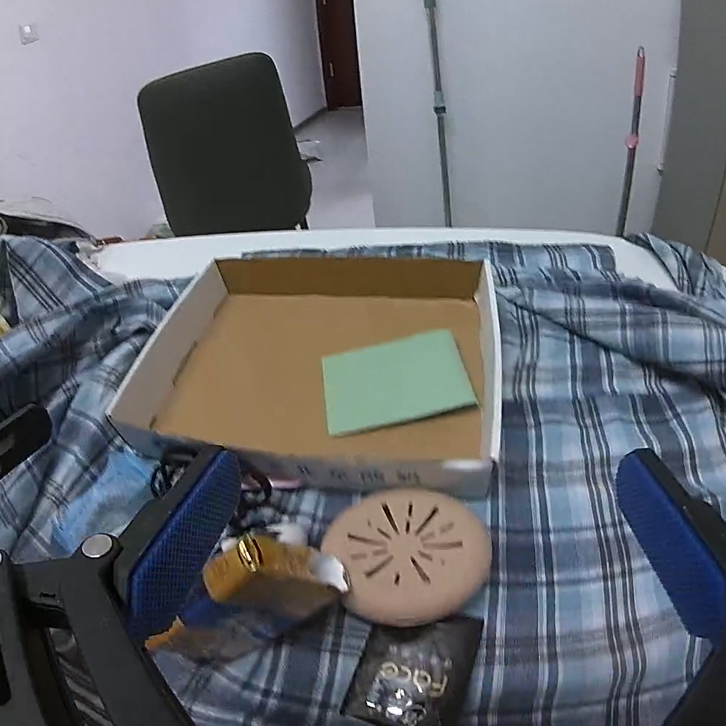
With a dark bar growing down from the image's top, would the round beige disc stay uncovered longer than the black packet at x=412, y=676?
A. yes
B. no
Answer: B
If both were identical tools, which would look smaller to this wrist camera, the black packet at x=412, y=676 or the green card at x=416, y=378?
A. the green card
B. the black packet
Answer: A
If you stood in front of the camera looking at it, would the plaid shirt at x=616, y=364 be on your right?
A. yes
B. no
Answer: B
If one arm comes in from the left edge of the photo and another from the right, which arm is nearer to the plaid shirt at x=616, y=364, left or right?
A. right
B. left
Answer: A
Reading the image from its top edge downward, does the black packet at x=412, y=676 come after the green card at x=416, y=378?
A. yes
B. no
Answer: A
